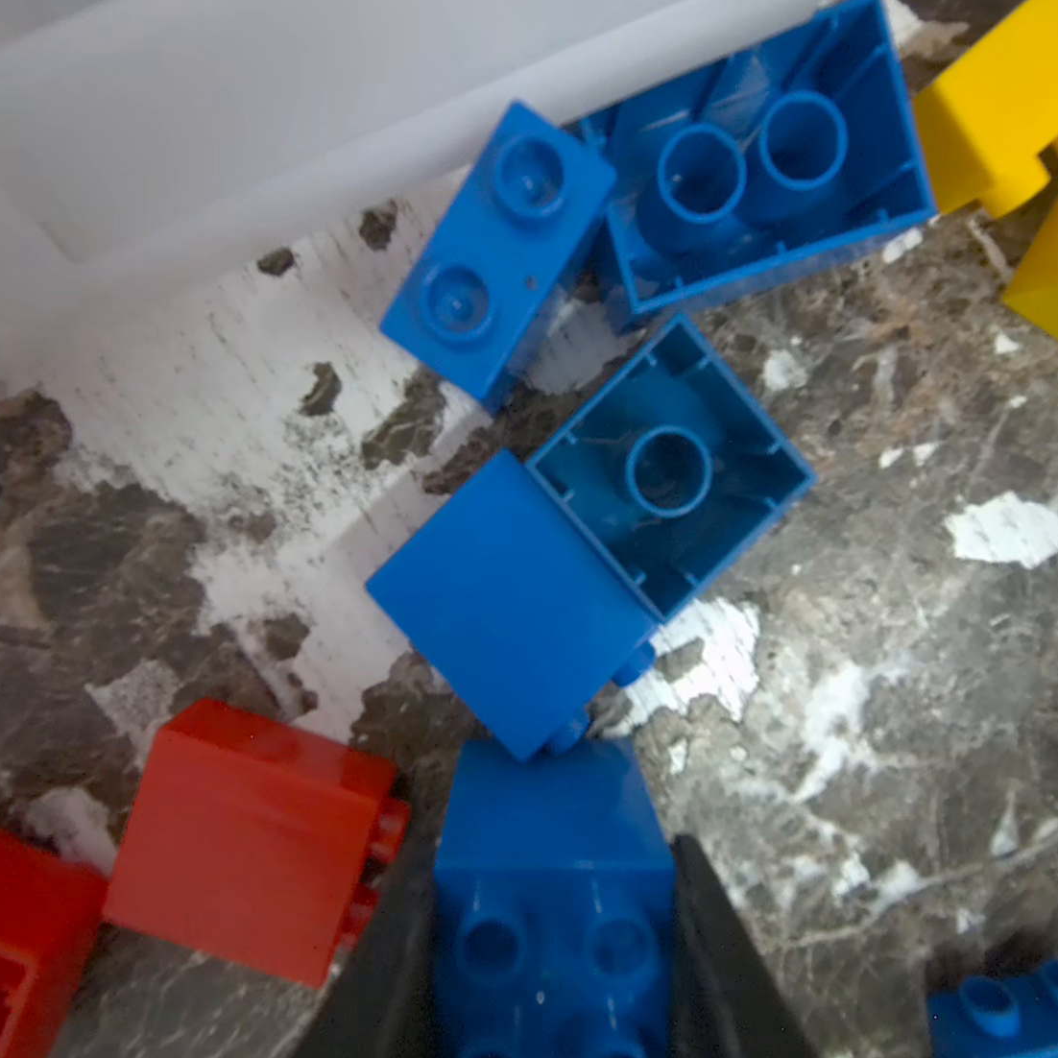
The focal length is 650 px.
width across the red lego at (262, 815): 38 mm
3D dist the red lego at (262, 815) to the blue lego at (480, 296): 85 mm
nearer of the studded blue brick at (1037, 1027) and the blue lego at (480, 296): the blue lego
